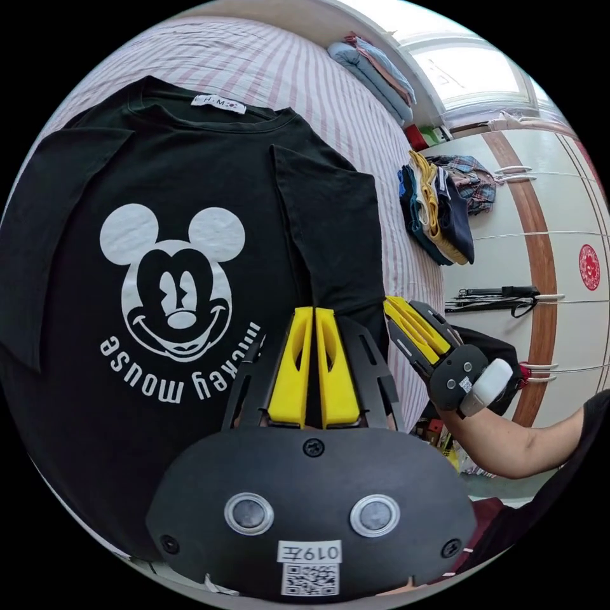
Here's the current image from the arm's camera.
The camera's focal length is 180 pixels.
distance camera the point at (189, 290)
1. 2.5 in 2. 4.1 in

2

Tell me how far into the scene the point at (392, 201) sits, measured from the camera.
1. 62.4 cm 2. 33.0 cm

2

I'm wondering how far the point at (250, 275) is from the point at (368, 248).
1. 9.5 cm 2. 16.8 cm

2

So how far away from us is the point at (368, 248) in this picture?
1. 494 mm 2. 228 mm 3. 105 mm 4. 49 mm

2

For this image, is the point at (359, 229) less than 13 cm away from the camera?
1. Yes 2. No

2

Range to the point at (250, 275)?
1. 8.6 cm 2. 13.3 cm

2

